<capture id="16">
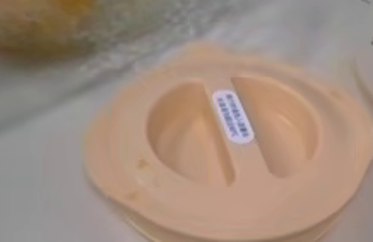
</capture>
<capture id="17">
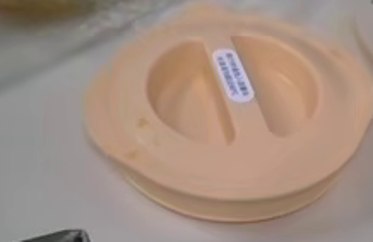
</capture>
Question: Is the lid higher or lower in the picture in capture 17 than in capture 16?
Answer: higher

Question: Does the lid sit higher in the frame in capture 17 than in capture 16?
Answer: yes

